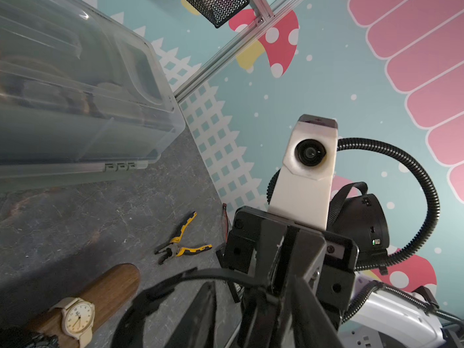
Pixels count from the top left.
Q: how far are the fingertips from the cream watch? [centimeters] ~28.1 cm
